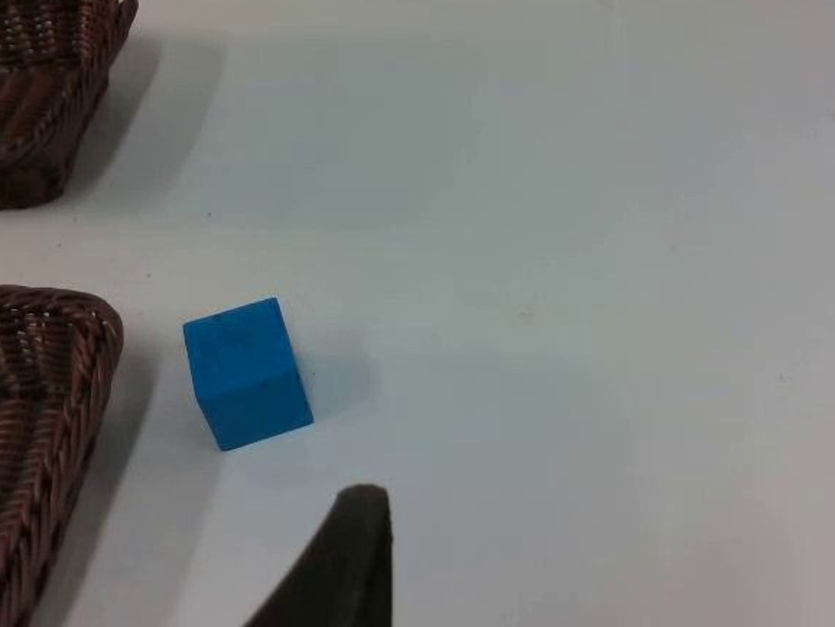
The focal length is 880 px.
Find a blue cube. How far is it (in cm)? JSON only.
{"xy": [249, 392], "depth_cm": 41.8}
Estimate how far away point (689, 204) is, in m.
0.536
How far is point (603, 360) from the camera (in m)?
0.466
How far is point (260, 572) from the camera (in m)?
0.403
